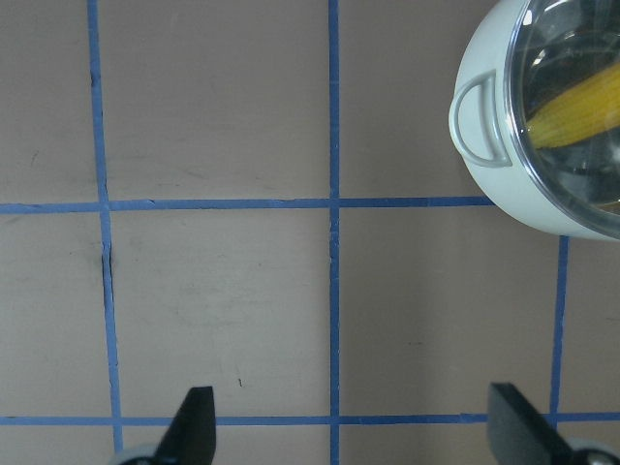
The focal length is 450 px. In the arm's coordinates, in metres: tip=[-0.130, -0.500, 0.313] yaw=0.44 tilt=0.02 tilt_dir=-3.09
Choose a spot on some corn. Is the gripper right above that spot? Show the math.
Corn: at (584, 111)
Spot straight below the gripper: (328, 259)
Offset right in the image ≈ 0.209 m
Offset up in the image ≈ 0.135 m
Image right, in the arm's axes = (cos(yaw), sin(yaw)) = (cos(0.44), sin(0.44)) = (0.905, 0.426)
Image up, in the arm's axes = (-sin(yaw), cos(yaw)) = (-0.426, 0.905)
Move = offset right · image right + offset up · image up = 0.209 · (0.905, 0.426) + 0.135 · (-0.426, 0.905) = (0.132, 0.211) m
New position = tip + move = (-0.130, -0.500) + (0.132, 0.211) = (0.002, -0.289) m
Distance to move = √(0.132² + 0.211²) = 0.249 m
Lined up (within 0.02 m)? 0.249 ≥ 0.02, so no
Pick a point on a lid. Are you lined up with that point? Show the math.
Lid: at (563, 63)
Spot straight below the gripper: (328, 259)
Offset right in the image ≈ 0.214 m
Offset up in the image ≈ 0.184 m
Image right, in the arm's axes = (cos(yaw), sin(yaw)) = (cos(0.44), sin(0.44)) = (0.905, 0.426)
Image up, in the arm's axes = (-sin(yaw), cos(yaw)) = (-0.426, 0.905)
Move = offset right · image right + offset up · image up = 0.214 · (0.905, 0.426) + 0.184 · (-0.426, 0.905) = (0.115, 0.258) m
New position = tip + move = (-0.130, -0.500) + (0.115, 0.258) = (-0.015, -0.242) m
Distance to move = √(0.115² + 0.258²) = 0.282 m
Lined up (within 0.02 m)? 0.282 ≥ 0.02, so no
